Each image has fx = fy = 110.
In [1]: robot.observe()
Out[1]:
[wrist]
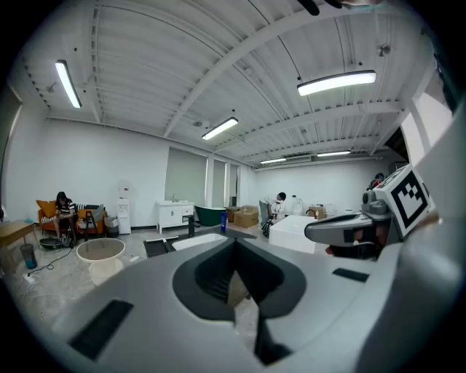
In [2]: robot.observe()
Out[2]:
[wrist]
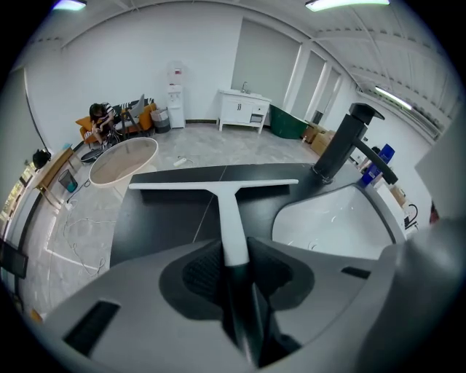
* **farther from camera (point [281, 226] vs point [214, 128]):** point [214, 128]
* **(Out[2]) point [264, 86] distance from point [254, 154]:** 1.9 meters
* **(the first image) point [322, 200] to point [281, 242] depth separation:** 2.3 meters
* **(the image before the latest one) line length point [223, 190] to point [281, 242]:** 3.5 meters
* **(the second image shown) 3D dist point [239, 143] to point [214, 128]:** 0.8 meters
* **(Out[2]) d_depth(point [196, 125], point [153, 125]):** 0.5 meters
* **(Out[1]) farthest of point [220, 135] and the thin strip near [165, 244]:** point [220, 135]
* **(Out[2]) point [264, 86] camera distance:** 2.0 meters
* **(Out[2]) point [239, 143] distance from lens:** 1.8 meters
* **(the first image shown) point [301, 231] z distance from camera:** 2.2 meters
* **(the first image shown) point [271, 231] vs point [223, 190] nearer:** point [271, 231]
